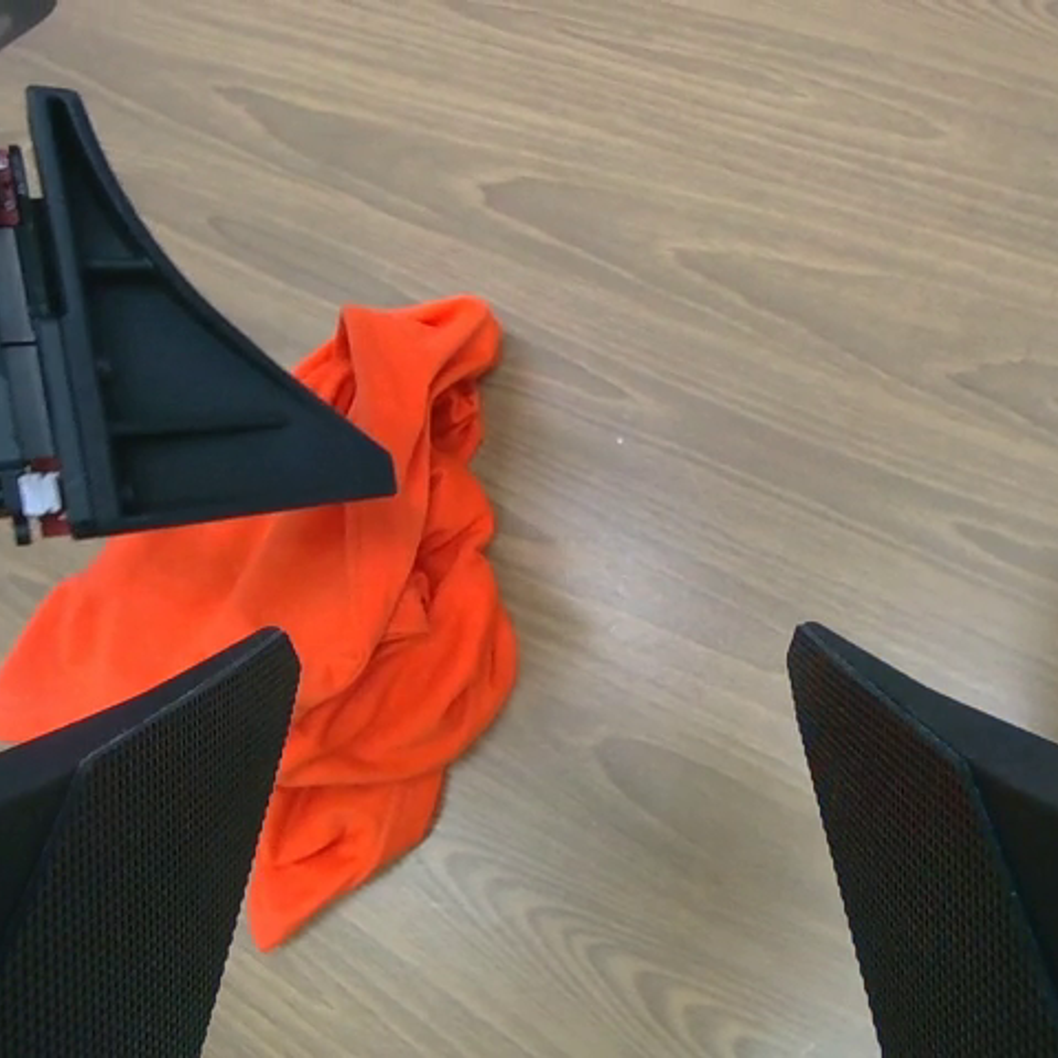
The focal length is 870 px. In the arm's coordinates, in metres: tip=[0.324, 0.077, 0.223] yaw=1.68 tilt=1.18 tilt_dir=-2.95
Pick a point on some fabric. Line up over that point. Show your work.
Fabric: at (380, 585)
Going straight down, the gripper lands at: (670, 733)
Offset right in the image: about -0.097 m
Offset up in the image: about 0.052 m
Image right, in the arm's axes = (cos(yaw), sin(yaw)) = (cos(1.68), sin(1.68)) = (-0.109, 0.994)
Image up, in the arm's axes = (-sin(yaw), cos(yaw)) = (-0.994, -0.109)
Move = offset right * image right + offset up * image up = -0.097 * (-0.109, 0.994) + 0.052 * (-0.994, -0.109) = (-0.041, -0.102) m
New position = tip + move = (0.324, 0.077) + (-0.041, -0.102) = (0.283, -0.025) m
Length of the move = sqrt((-0.041)^2 + (-0.102)^2) = 0.110 m
Lined up to begin with (within 0.02 m)? 0.110 >= 0.02, so no
